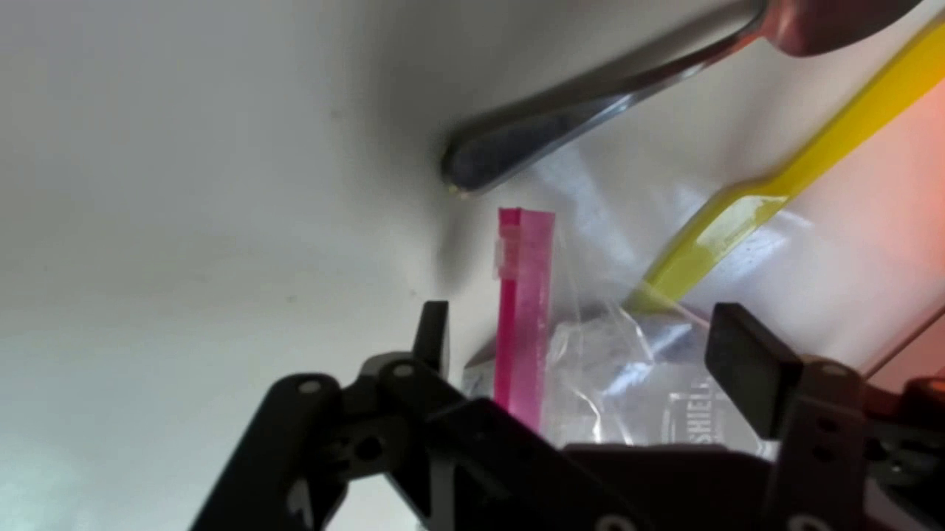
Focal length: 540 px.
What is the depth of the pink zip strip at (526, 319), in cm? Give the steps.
True size ≈ 1.3 cm
Edge pixels: (498, 319), (547, 320)
Size in the image = sqrt((547 - 498)^2 + (320 - 319)^2) = 49 px
Depth = focal length * true size / size in the image = 540 * 1.3 / 49 = 14.3 cm
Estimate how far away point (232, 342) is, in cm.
14.6
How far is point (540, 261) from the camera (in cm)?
14.5
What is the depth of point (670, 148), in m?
0.177
